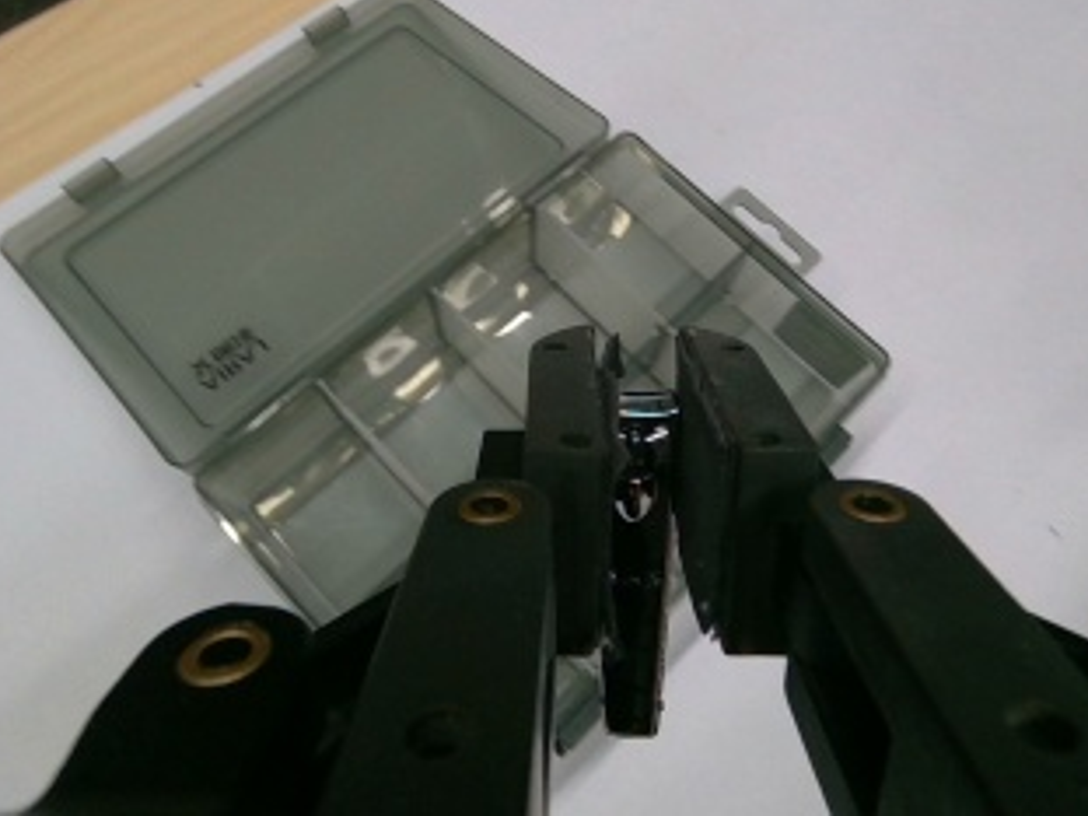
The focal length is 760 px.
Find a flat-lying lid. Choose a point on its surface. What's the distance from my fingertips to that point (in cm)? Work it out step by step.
Where the fingertips would meet: at (655, 409), depth ≈ 11.2 cm
Flat-lying lid: at (229, 246), depth ≈ 29.2 cm
Forward = object depth − fingertip depth = 29.2 − 11.2 = 18.0 cm
Right of the fingertips ≈ -14.8 cm
Down from the fingertips ≈ -6.0 cm
Total distance = √(forward² + right² + down²) = √(18.0² + (-14.8)² + (-6.0)²) = 24.1 cm
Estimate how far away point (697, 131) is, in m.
0.335
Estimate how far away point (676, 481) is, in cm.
9.7
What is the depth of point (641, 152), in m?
0.285
